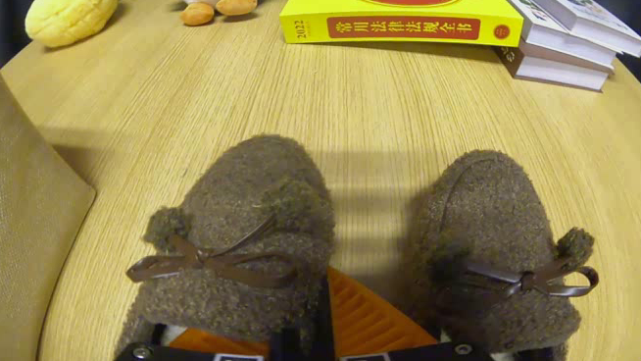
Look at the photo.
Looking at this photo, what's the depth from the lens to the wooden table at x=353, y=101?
0.271 metres
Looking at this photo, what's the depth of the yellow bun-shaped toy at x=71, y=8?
0.302 metres
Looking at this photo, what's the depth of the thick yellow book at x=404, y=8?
0.278 metres
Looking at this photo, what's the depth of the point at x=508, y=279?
0.103 metres
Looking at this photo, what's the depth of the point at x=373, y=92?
0.278 metres
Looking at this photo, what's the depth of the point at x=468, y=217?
0.136 metres
